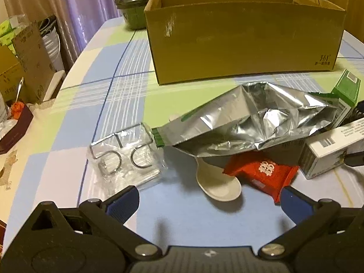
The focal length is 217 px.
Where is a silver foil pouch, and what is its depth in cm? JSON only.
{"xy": [252, 122], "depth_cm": 19.6}
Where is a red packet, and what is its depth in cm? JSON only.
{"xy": [260, 174], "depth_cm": 19.4}
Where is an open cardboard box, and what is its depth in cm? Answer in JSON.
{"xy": [242, 37], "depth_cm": 30.0}
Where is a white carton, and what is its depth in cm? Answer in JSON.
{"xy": [341, 145], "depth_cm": 19.4}
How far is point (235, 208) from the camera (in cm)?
19.6
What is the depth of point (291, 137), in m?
0.19
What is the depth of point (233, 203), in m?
0.20
